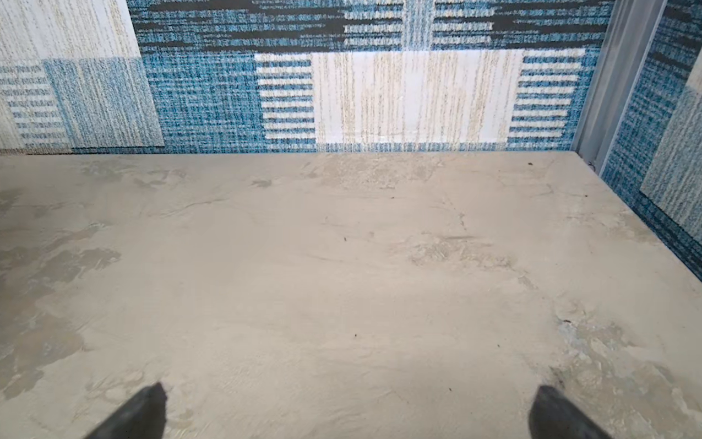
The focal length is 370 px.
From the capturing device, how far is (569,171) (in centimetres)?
42.1

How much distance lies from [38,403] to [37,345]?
47 millimetres

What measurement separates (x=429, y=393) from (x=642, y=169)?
1.208 ft

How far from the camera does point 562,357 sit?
0.24 m

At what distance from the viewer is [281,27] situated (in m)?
0.43

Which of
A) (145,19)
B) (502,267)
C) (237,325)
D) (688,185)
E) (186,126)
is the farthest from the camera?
(186,126)

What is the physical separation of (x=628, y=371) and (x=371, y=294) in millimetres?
166

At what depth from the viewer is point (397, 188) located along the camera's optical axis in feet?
1.31

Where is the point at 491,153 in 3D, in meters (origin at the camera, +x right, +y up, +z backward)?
(0.172, 0.076, -0.454)

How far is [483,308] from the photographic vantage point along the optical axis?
0.27 meters

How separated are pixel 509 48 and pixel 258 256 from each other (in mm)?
365

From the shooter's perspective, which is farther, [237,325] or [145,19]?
[145,19]

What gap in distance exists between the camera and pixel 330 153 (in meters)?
0.46

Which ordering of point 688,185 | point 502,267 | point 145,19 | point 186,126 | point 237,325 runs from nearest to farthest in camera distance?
point 237,325, point 502,267, point 688,185, point 145,19, point 186,126

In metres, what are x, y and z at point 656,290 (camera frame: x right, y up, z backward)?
(0.229, -0.049, -0.283)

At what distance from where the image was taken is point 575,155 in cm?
44.8

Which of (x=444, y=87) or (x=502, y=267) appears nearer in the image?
(x=502, y=267)

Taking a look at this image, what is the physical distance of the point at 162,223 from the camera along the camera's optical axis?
14.01 inches

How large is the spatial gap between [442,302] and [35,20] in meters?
0.55

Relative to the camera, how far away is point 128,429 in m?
0.08

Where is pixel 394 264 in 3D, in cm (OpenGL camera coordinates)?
(3.5, -3.4, -30.8)

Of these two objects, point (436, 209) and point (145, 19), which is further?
point (145, 19)

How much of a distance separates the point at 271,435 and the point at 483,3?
0.44 metres
